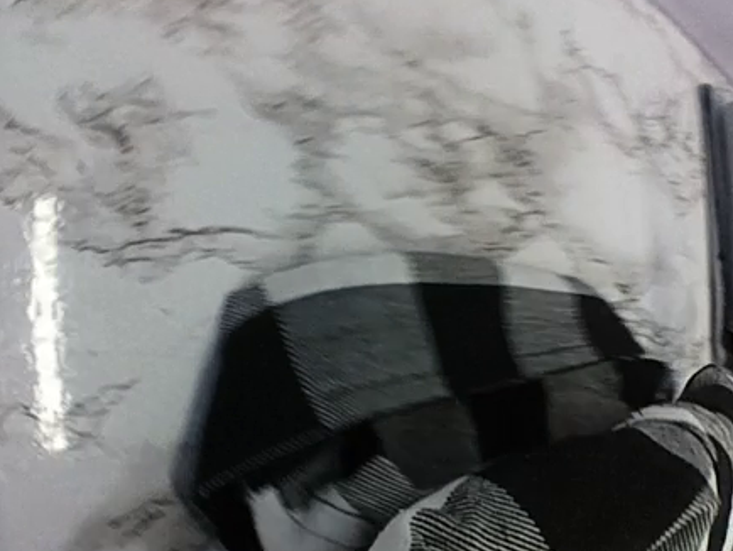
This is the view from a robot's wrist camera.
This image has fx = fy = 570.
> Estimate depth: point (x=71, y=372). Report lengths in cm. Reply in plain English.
Around 10.6 centimetres.
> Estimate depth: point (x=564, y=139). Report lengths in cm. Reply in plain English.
Around 22.7 centimetres.
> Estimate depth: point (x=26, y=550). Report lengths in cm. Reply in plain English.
Around 9.4 centimetres.
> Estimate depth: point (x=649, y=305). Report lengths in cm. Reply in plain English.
Around 26.9 centimetres.
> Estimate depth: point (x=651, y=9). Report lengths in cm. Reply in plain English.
Around 31.6 centimetres.
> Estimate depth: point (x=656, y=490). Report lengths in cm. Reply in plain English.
Around 10.7 centimetres.
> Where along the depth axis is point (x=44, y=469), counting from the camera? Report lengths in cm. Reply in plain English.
It's roughly 10.0 centimetres from the lens.
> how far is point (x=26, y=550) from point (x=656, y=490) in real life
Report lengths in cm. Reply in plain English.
About 13.6 centimetres apart.
